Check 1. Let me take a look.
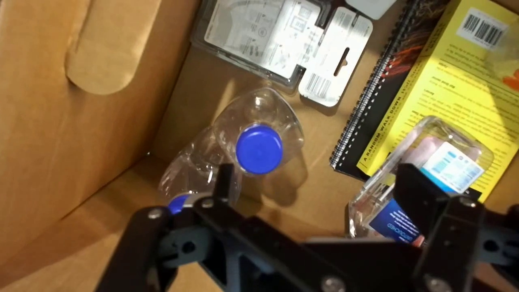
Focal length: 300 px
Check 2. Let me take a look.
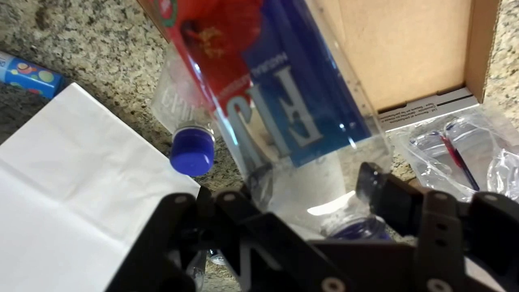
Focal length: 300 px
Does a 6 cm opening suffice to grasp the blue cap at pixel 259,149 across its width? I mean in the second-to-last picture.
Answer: yes
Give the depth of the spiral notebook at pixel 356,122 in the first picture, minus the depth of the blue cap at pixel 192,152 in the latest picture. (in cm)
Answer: 14.8 cm
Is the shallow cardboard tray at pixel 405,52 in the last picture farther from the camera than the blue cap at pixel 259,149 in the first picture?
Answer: yes
